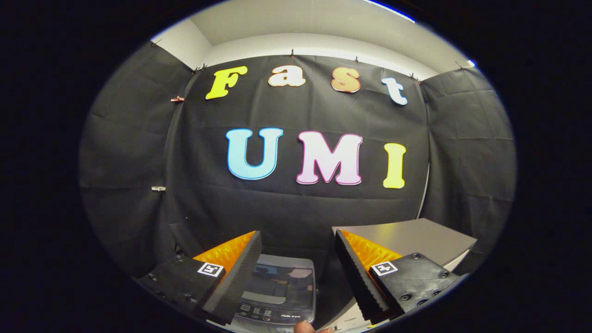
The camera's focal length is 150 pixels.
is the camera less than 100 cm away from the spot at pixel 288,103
Yes.
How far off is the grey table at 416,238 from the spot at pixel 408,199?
Approximately 65.7 cm.
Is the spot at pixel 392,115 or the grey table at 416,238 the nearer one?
The grey table at 416,238.
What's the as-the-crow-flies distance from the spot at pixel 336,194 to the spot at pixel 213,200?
Approximately 70.7 cm.
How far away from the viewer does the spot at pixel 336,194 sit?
Approximately 78.7 cm.
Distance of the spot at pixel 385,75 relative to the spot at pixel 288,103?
Approximately 84.1 cm.
